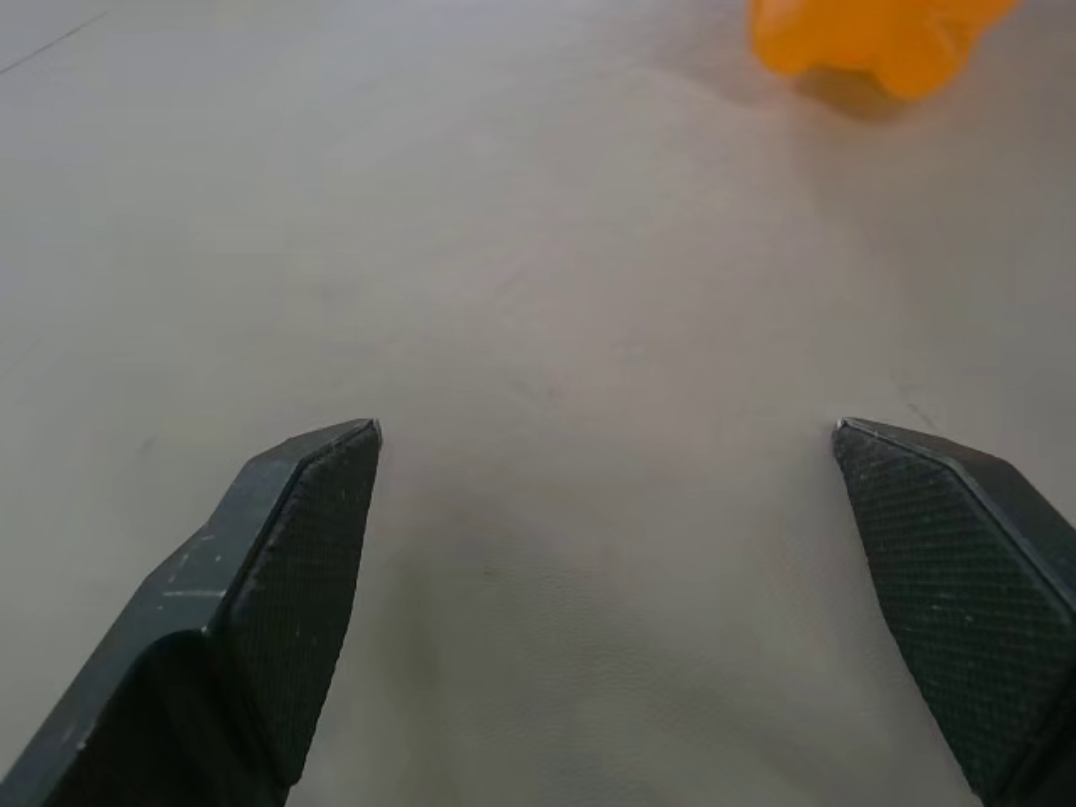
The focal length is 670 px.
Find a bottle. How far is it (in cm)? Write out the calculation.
Position in the image: (865, 36)
Edges: (754, 50), (969, 50)
Apparent size = 969 - 754 = 215 px
Actual size: about 3.6 cm
Depth = focal length * actual size / apparent size = 670 * 3.6 / 215 = 11.2 cm
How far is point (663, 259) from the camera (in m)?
0.123
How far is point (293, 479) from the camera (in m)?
0.072
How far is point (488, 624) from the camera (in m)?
0.095
